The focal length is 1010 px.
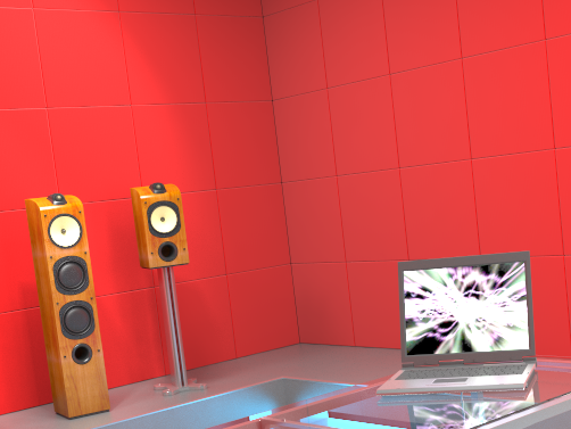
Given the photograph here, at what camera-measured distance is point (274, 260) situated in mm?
6161

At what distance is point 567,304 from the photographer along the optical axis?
4719mm

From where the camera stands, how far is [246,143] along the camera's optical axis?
6.08 meters

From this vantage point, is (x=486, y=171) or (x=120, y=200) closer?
(x=486, y=171)

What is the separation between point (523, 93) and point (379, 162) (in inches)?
40.3

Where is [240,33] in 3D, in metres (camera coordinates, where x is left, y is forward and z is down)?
(0.26, 6.10, -1.06)

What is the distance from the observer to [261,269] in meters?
6.09

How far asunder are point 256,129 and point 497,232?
1.78m

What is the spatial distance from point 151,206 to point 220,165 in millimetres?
1008

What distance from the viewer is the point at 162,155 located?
5.69 metres

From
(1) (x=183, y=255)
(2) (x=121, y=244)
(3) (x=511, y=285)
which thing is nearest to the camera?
(3) (x=511, y=285)

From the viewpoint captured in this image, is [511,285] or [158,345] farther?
[158,345]

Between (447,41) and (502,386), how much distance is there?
3205mm

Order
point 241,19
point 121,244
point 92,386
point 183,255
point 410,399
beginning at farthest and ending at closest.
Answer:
point 241,19, point 121,244, point 183,255, point 92,386, point 410,399

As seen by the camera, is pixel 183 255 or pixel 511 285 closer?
pixel 511 285

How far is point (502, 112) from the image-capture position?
4.91 meters

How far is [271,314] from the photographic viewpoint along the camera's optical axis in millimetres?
6121

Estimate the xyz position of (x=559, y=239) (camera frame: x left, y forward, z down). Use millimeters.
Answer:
(-1289, 4724, 118)

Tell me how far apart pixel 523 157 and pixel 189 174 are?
194 centimetres

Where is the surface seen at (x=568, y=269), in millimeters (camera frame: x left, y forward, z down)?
(-1328, 4696, 256)

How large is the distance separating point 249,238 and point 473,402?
3.96m

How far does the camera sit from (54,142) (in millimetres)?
5278

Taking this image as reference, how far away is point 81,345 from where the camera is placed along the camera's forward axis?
4710mm
